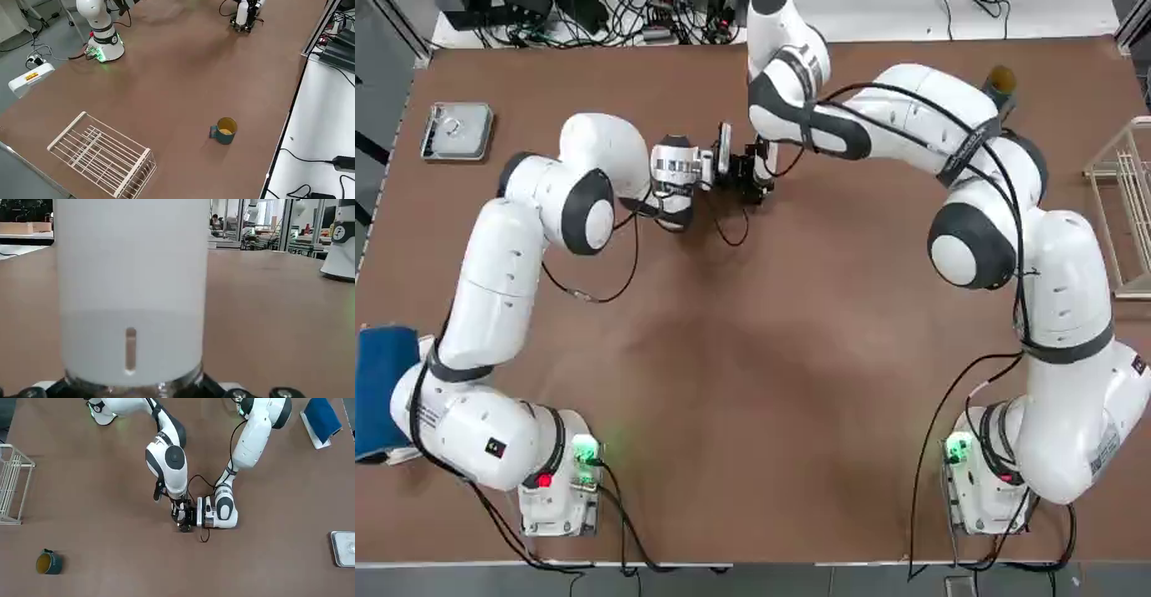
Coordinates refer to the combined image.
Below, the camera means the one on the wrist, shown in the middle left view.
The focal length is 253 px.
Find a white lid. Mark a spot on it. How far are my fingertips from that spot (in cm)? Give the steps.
Where the fingertips would meet: pixel (143, 362), depth ~ 15.6 cm
White lid: pixel (132, 251), depth ~ 9.0 cm
Ahead = object depth - fingertip depth = 9.0 - 15.6 = -6.6 cm
Right of the fingertips ~ 0.0 cm
Down from the fingertips ~ -6.1 cm
Total distance = sqrt(ahead**2 + right**2 + down**2) = sqrt((-6.6)**2 + 0.0**2 + (-6.1)**2) = 9.0 cm
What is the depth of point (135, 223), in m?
0.088
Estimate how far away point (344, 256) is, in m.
0.654
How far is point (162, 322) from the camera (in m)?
0.097
